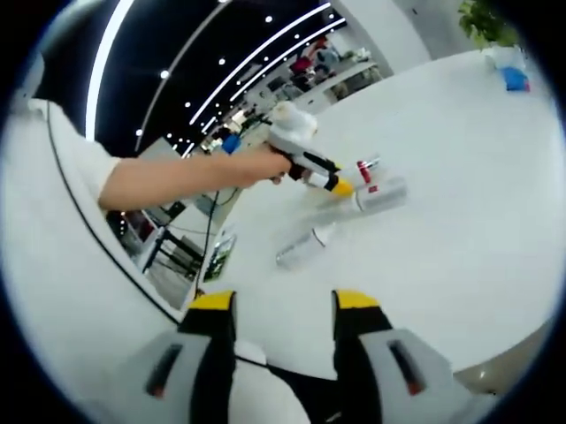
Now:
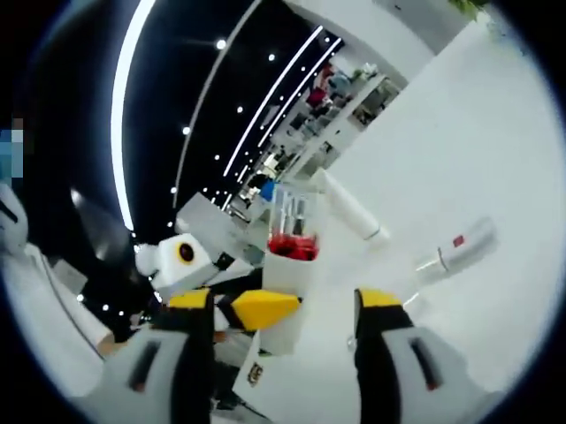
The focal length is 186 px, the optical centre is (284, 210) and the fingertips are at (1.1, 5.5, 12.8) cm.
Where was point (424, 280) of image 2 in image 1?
[342, 215]
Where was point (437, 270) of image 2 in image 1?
[353, 209]
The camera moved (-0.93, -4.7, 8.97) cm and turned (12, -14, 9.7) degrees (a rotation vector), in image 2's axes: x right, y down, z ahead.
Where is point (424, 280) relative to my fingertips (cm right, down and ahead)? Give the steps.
In image 1: (342, 215)
Lens distortion: too large to triangulate
Estimated depth ≈ 18.3 cm
Right of the camera ≈ 18.9 cm
Down from the camera ≈ 9.4 cm
Offset = (right, down, depth) - fingertips = (18.9, 9.4, 18.3) - (1.1, 5.5, 12.8) = (17.8, 3.9, 5.5) cm
Between the fingers? no
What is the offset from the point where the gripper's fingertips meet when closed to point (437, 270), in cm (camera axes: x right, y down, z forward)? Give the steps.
In image 1: (353, 209)
Lens distortion: too large to triangulate
Estimated depth ≈ 16.3 cm
Right of the camera ≈ 19.1 cm
Down from the camera ≈ 7.5 cm
Offset = (right, down, depth) - fingertips = (19.1, 7.5, 16.3) - (1.1, 5.5, 12.8) = (18.0, 2.0, 3.5) cm
Between the fingers? no
